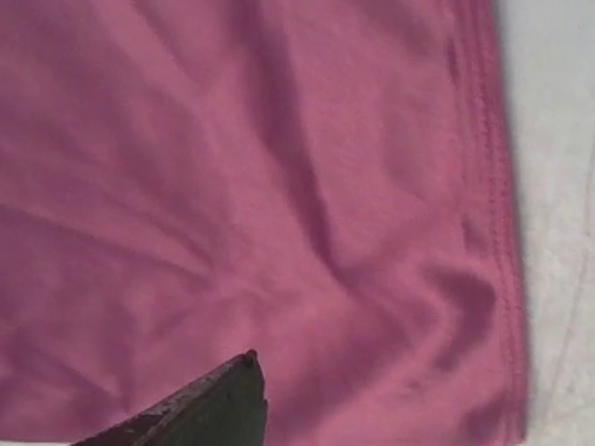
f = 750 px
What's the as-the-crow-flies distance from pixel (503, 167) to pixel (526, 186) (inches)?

Roughly 0.4 inches.

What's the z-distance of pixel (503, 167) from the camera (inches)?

Roughly 8.0 inches.

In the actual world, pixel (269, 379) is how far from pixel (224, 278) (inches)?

Roughly 1.8 inches.

